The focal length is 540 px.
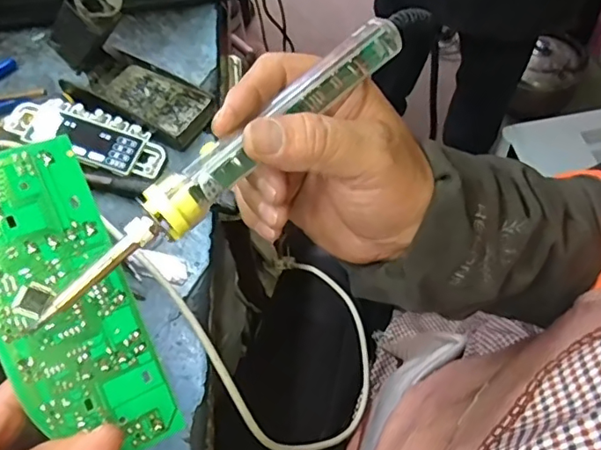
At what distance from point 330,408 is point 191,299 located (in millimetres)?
248

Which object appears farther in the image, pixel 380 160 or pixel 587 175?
pixel 587 175

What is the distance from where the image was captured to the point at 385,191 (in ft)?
0.854

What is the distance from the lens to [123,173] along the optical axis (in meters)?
0.535

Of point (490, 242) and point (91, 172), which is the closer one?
point (490, 242)

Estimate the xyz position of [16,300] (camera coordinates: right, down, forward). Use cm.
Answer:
(-12.9, 3.4, 24.5)

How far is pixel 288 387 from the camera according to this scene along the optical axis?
0.620 m

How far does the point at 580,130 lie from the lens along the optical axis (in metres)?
1.259

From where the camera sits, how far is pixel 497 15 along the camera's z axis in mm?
951

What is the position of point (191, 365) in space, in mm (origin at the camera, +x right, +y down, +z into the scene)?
(-88, 113, 432)

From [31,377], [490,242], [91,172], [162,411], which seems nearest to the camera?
[31,377]

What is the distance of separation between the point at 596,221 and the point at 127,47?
55.6 cm

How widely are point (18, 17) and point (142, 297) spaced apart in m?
0.452

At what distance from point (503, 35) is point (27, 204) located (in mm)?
967

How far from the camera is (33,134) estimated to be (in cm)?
54.5

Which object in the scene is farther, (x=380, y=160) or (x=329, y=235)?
(x=329, y=235)

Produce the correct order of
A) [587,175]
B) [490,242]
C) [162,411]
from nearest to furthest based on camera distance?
1. [162,411]
2. [490,242]
3. [587,175]

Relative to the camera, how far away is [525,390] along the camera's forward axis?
285mm

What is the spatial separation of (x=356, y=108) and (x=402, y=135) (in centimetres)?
2.7

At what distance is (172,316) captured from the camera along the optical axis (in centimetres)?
45.6

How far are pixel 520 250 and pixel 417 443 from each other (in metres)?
0.169

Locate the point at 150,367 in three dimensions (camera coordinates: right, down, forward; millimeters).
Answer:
(-75, 71, 267)

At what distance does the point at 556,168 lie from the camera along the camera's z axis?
1.250 m
